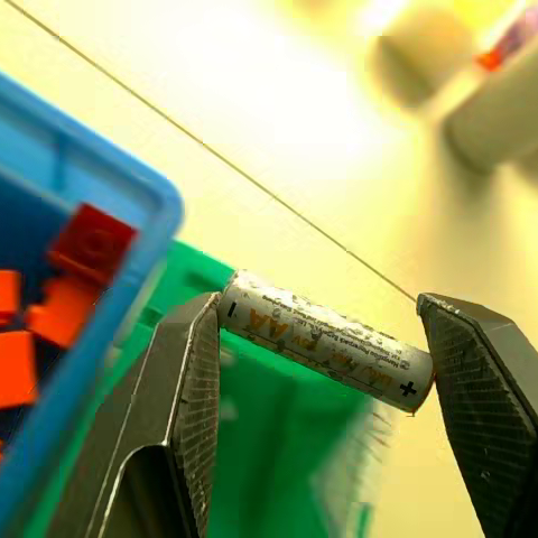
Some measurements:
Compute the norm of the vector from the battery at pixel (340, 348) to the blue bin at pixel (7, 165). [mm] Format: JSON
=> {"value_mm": 188}
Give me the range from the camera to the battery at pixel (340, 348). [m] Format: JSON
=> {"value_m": 0.095}
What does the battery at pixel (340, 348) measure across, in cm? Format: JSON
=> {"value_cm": 1.3}
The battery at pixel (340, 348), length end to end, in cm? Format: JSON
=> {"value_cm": 4.8}
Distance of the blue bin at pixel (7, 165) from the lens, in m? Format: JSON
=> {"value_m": 0.205}
